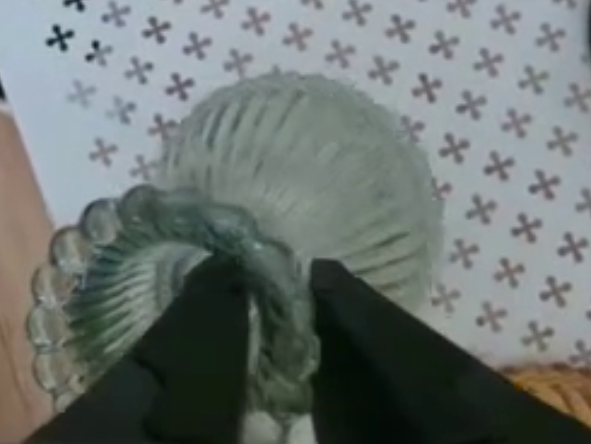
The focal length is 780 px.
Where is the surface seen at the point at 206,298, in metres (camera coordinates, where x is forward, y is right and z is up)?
(0.089, -0.010, -0.008)

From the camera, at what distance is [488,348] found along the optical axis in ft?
0.64

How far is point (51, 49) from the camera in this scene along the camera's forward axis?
193mm

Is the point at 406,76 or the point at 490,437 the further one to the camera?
the point at 406,76

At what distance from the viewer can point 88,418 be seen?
0.06 meters

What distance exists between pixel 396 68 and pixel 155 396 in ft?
0.47

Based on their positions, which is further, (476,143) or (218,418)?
(476,143)

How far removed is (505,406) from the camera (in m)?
0.07

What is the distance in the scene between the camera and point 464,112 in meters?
0.19

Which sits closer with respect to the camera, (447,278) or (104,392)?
(104,392)

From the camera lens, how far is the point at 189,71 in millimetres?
193

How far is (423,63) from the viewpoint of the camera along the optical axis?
0.19 meters

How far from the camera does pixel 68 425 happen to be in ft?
0.20

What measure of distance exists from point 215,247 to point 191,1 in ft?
0.34

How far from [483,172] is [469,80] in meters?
0.02

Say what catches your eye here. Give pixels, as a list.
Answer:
- clear glass candle stick holder [309,177]

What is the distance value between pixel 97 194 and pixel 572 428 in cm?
14.6

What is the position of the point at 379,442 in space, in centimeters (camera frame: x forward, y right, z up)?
(7.4, 0.7, -2.0)
